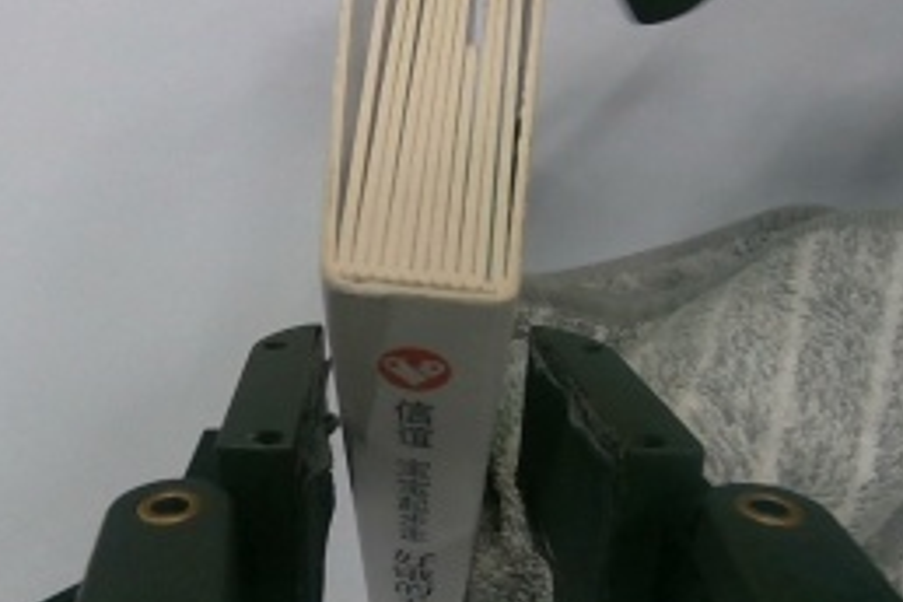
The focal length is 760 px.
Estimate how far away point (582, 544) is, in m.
0.087
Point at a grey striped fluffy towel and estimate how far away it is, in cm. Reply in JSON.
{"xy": [817, 327], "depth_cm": 13.0}
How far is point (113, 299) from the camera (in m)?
0.230
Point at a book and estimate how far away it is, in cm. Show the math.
Pixel: (435, 40)
Edges: (325, 316), (510, 331)
Size in the image = √((510 - 325)² + (331 - 316)²) = 186 px
True size ≈ 1.7 cm
Distance = focal length × true size / size in the image = 760 × 1.7 / 186 = 6.9 cm
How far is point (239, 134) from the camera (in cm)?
26.9
